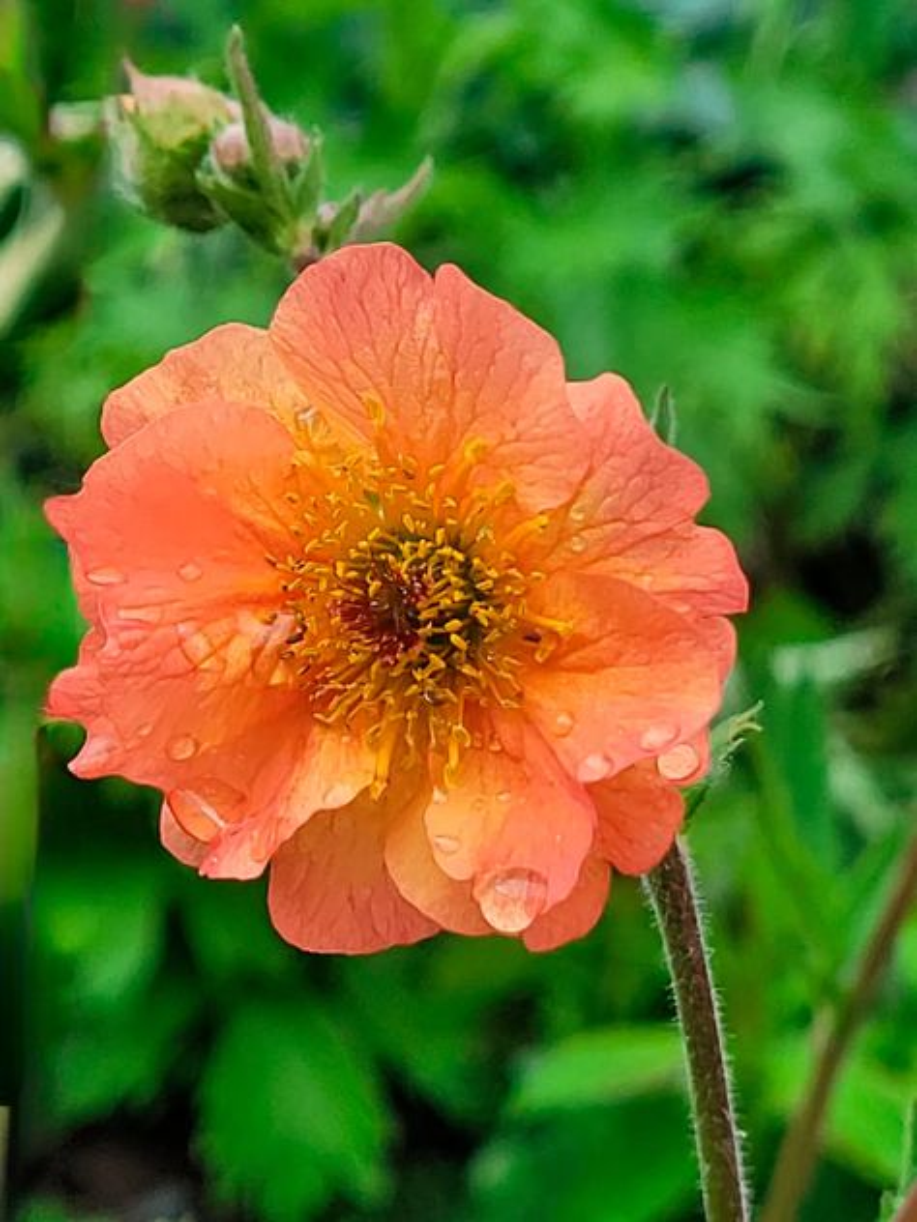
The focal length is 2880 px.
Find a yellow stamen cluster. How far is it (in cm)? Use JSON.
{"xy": [407, 606], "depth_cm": 17.5}
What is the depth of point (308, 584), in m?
0.17
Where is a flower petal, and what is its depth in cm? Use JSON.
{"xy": [188, 613], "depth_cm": 16.7}
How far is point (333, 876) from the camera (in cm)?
16.7
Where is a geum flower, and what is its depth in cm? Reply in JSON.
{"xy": [397, 611], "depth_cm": 17.5}
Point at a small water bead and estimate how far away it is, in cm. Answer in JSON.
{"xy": [511, 900], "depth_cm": 15.9}
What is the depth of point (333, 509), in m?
0.17
